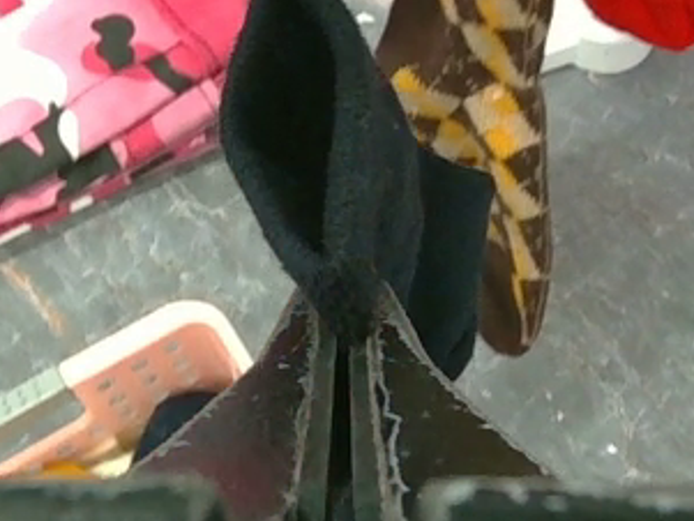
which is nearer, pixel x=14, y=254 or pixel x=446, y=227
pixel x=446, y=227
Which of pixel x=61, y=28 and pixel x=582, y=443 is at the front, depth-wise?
pixel x=582, y=443
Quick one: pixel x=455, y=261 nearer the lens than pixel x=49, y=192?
yes
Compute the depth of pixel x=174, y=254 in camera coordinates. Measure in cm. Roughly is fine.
51 cm
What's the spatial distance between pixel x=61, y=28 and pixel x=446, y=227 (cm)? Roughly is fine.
41 cm
